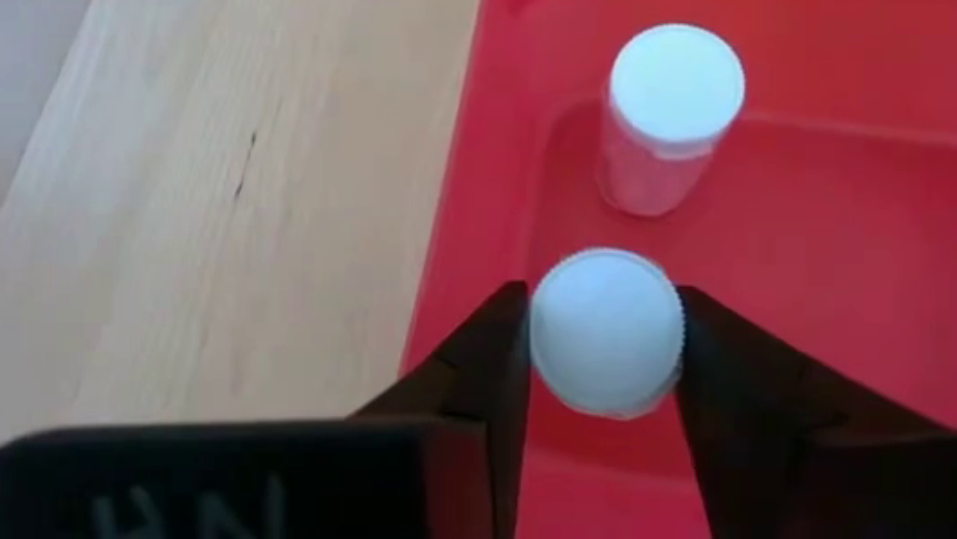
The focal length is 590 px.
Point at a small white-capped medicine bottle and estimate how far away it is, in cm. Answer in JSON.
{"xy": [604, 332], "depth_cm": 9.4}
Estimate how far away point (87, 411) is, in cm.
16.8
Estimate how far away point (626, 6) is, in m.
0.140
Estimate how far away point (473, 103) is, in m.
0.117
